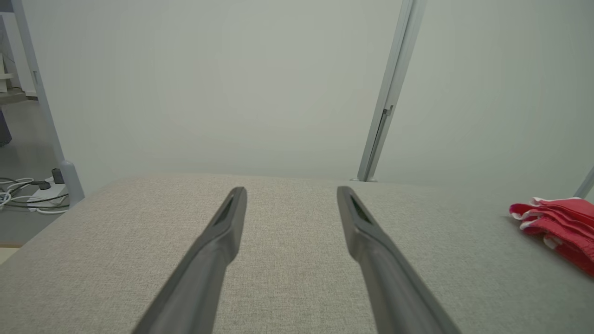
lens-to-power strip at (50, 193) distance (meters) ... 0.925
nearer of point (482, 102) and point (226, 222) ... point (226, 222)
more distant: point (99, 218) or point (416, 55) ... point (416, 55)
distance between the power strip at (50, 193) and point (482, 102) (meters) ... 1.705
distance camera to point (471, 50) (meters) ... 0.672
